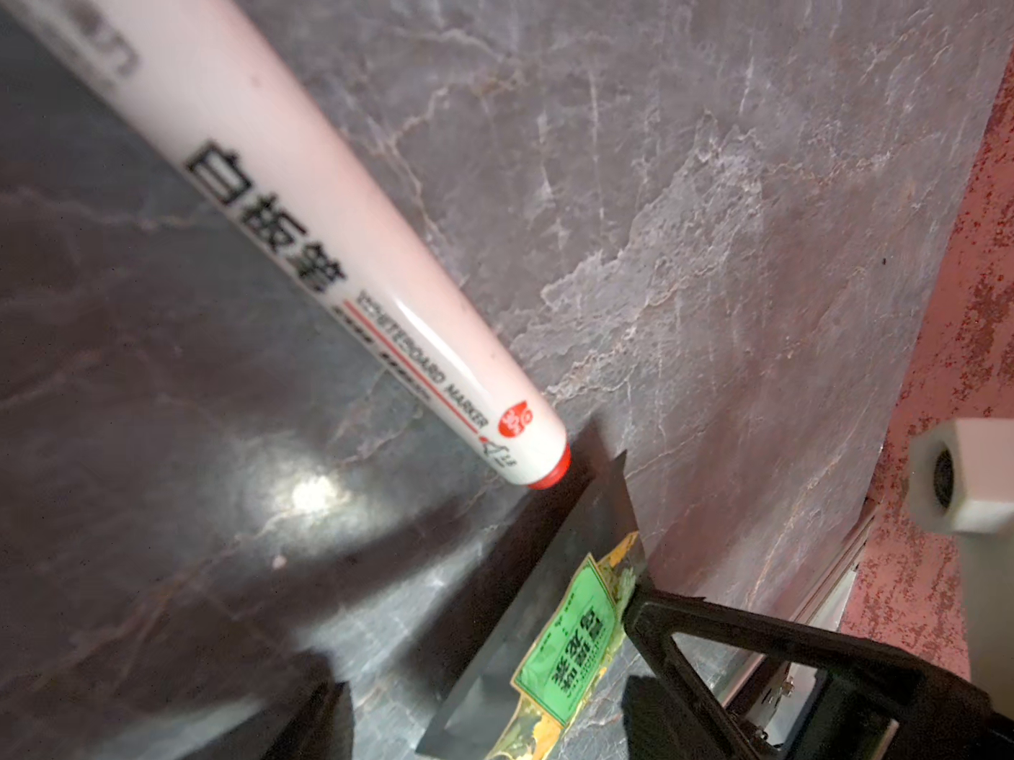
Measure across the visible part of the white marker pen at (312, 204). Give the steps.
Real size ≈ 1.5 cm
Edges: (266, 253), (356, 158)
Size in the image = √((356 - 266)² + (253 - 158)²) = 131 px
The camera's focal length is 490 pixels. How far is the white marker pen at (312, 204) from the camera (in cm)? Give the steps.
Distance from the camera = focal length · real size / size in the image = 490 · 1.5 / 131 = 5.6 cm
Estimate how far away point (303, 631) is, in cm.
8.9
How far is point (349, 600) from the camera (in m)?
0.094
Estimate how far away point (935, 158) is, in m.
0.262
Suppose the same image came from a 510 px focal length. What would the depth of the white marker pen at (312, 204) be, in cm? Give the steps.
Distance from the camera = focal length · real size / size in the image = 510 · 1.5 / 131 = 5.8 cm
